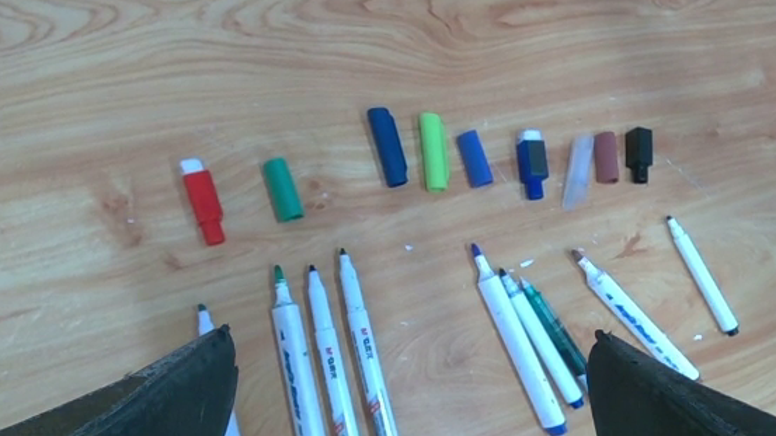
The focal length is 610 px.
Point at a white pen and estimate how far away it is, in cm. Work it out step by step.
Position in the image: (689, 254)
Endpoints: (668, 216), (734, 334)
Size in pixels = sqrt((734 - 668)^2 + (334 - 216)^2) = 135 px
True size: about 8.4 cm
Distance = focal length * true size / size in pixels = 610 * 8.4 / 135 = 38.0 cm
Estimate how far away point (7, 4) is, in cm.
27.5
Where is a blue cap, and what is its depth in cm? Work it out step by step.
Position in the image: (479, 173)
Endpoints: (466, 132), (482, 185)
Size in pixels = sqrt((482 - 466)^2 + (185 - 132)^2) = 55 px
True size: about 3.1 cm
Distance = focal length * true size / size in pixels = 610 * 3.1 / 55 = 34.4 cm
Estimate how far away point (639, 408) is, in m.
0.115
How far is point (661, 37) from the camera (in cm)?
40.7
